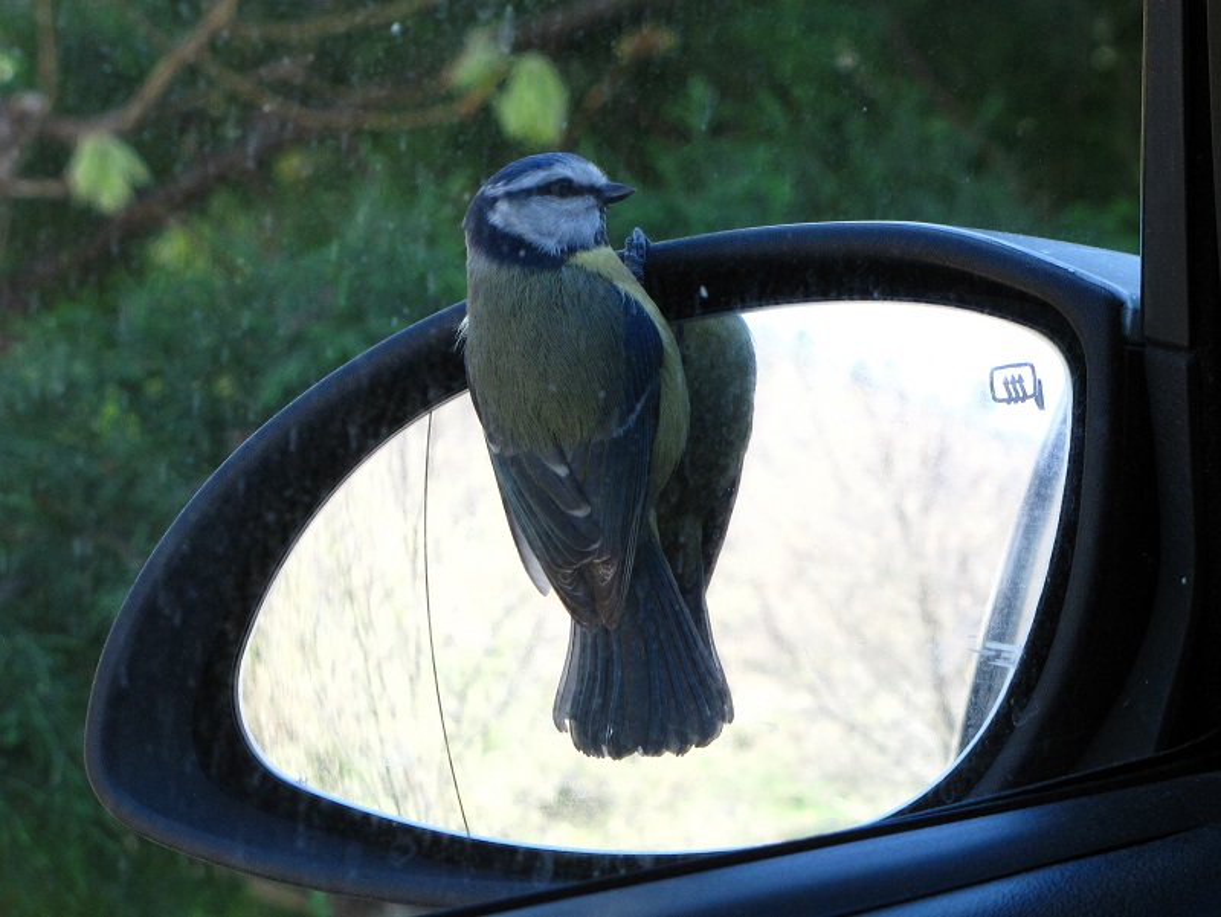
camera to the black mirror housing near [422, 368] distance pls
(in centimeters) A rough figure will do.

43 centimeters

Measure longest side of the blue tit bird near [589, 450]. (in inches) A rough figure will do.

4 inches

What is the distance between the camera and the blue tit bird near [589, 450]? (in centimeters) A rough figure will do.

39 centimeters

